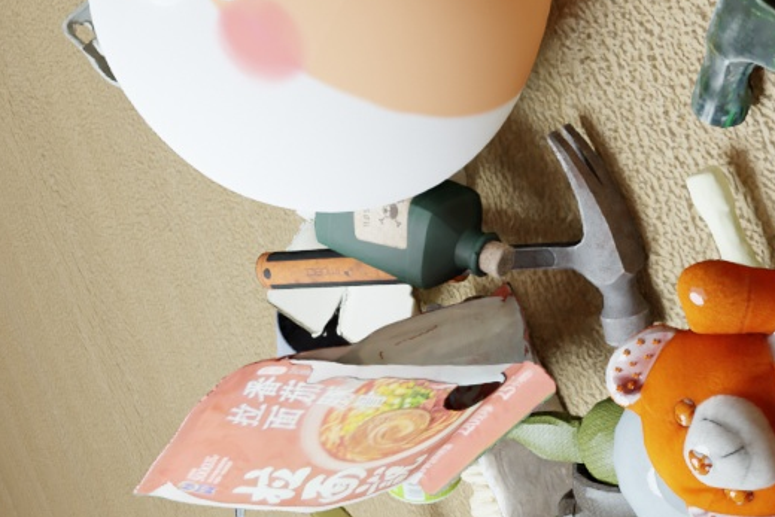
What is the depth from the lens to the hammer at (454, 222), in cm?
92.9
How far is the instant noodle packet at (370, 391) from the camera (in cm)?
84.4
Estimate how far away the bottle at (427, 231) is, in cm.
86.3
